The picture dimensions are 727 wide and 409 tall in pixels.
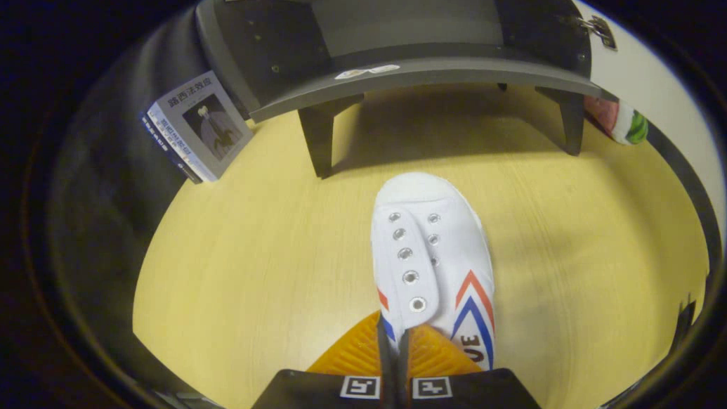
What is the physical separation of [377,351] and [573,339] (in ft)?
0.496

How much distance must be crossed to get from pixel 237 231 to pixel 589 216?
40.3cm

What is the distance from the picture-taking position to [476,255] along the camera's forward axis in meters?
0.127

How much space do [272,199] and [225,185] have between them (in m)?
0.157

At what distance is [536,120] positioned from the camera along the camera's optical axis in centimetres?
24.6

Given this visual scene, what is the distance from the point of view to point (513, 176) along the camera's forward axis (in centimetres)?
19.7

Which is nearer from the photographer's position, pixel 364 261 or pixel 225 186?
pixel 364 261

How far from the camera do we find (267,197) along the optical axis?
0.290 m

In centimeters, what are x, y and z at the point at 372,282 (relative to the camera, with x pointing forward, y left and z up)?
(17.8, -0.6, -7.3)

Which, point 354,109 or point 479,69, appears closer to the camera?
point 479,69

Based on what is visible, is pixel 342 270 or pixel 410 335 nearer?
pixel 410 335

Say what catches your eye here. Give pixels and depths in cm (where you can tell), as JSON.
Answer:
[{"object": "metal hinge", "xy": [598, 31]}, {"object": "book", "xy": [199, 126]}, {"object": "dark grey shoe cabinet", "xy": [420, 79], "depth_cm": 15.2}, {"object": "white canvas shoe", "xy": [433, 261], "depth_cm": 13.2}, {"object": "small sticker", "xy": [374, 70], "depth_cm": 17.2}]

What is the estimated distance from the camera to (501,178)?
0.655 feet

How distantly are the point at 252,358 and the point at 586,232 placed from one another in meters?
0.351

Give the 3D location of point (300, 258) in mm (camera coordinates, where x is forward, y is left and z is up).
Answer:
(213, 63, -59)

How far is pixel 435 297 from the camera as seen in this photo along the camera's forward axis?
113mm

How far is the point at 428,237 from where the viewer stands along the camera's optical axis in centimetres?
14.1

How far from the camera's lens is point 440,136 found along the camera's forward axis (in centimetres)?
26.6
